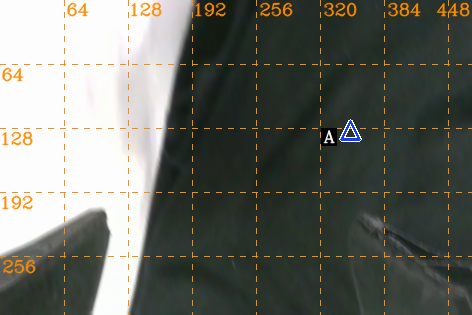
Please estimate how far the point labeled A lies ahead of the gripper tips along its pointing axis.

65 mm.

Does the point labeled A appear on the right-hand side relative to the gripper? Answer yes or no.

Yes.

